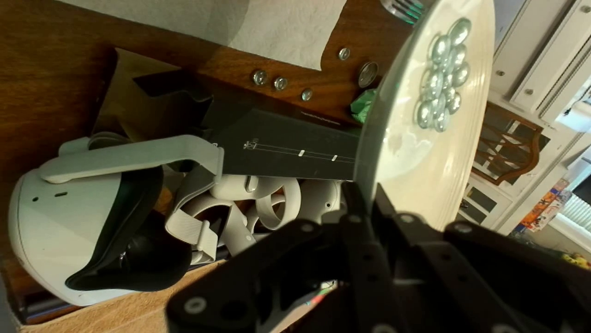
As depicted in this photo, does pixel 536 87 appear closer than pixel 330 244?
No

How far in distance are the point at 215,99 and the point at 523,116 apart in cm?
206.5

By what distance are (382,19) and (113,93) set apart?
0.374 meters

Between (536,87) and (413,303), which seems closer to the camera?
(413,303)

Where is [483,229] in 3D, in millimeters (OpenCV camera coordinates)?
(66, 22, 120)

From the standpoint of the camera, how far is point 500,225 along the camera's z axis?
2194 mm

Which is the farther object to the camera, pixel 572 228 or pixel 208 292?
pixel 572 228

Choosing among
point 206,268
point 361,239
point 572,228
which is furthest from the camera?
point 572,228

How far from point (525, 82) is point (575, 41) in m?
0.262

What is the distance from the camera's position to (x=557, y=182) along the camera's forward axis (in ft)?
6.568

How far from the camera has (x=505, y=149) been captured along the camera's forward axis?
1986mm

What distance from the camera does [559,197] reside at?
6.874ft

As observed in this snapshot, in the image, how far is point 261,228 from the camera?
0.566m

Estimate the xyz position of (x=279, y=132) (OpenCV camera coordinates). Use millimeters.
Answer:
(-22, -40, 389)

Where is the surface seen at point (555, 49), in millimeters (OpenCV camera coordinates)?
(1281, -590, 1690)

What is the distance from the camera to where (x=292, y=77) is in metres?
0.441

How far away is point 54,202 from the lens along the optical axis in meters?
0.261

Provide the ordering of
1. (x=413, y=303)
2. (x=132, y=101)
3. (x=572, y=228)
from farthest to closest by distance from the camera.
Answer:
1. (x=572, y=228)
2. (x=132, y=101)
3. (x=413, y=303)

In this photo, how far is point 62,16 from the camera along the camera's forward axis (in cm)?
25.1

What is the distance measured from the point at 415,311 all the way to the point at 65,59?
30.7 centimetres

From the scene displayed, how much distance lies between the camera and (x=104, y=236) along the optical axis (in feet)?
0.890

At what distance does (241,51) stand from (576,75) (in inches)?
80.55

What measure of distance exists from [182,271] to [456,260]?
0.347 meters
